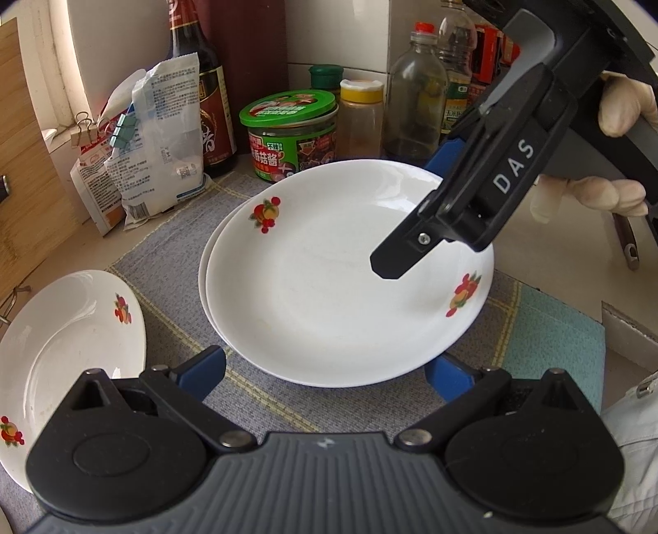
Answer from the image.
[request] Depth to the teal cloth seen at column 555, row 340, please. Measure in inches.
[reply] 7.1 in
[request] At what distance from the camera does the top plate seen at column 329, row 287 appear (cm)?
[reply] 18.1 cm
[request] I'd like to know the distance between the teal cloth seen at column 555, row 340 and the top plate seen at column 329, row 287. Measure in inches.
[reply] 7.0 in
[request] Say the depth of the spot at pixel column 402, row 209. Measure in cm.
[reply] 20.8 cm
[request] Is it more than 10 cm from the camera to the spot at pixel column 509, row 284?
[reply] Yes
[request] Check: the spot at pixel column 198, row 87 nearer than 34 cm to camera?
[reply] Yes
